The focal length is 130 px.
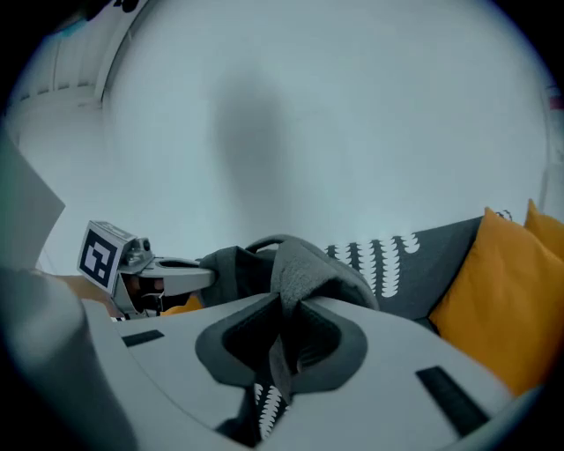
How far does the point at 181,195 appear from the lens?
466mm

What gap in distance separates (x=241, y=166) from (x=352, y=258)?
0.415 metres

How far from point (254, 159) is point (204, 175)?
20.7 cm

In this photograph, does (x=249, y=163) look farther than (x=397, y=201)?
Yes

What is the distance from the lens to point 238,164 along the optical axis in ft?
1.187

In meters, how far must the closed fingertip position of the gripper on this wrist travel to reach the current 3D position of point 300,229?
0.298

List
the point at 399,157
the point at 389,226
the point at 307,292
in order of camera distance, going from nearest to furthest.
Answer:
the point at 307,292 → the point at 399,157 → the point at 389,226

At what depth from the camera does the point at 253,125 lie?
0.976ft

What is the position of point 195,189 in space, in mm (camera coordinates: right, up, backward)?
(-333, 135, -442)

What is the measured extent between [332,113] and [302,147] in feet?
0.346

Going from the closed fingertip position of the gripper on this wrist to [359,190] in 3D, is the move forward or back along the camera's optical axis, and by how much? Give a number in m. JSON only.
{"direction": "forward", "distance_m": 0.190}

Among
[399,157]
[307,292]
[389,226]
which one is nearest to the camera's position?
[307,292]

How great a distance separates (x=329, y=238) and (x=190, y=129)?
58.2 centimetres

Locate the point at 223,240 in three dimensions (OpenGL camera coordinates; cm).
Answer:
(-24.1, -6.3, -50.7)

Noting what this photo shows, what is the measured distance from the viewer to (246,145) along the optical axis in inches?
12.97

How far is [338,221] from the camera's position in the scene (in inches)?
13.76

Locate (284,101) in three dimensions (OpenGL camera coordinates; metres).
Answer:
(0.002, 0.294, -0.249)

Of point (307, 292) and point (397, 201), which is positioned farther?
point (397, 201)

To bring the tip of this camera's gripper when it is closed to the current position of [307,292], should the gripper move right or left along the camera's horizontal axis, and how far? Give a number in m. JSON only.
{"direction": "right", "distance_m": 0.023}

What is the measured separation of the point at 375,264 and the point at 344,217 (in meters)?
0.165

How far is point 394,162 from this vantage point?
0.236 meters

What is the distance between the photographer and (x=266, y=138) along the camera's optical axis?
0.306 m

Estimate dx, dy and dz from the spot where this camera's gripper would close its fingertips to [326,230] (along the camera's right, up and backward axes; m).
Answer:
(0.131, 0.039, -0.266)

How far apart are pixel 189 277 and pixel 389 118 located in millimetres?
459

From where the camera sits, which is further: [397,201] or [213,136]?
[213,136]

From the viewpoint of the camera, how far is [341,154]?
0.272 m

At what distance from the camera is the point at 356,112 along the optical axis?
0.707 ft
